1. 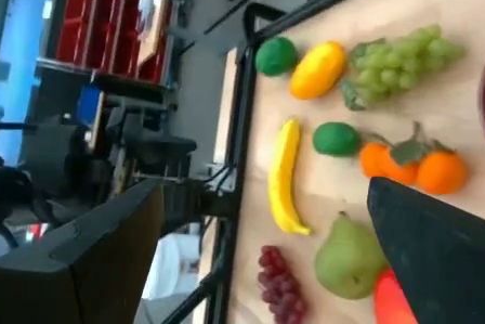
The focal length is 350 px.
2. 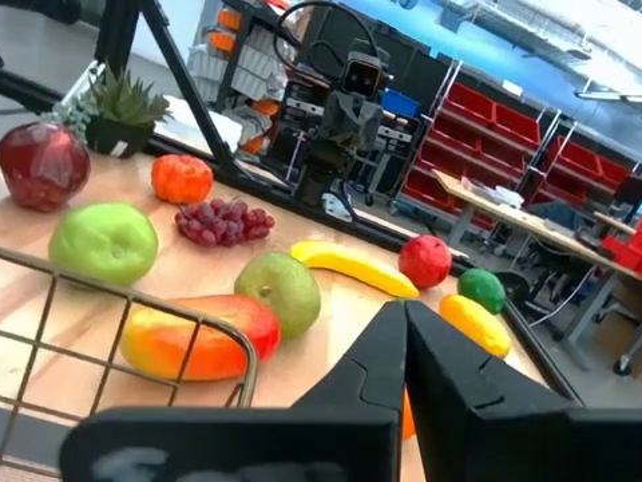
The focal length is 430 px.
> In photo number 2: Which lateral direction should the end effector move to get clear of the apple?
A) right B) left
A)
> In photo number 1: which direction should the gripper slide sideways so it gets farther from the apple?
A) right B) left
B)
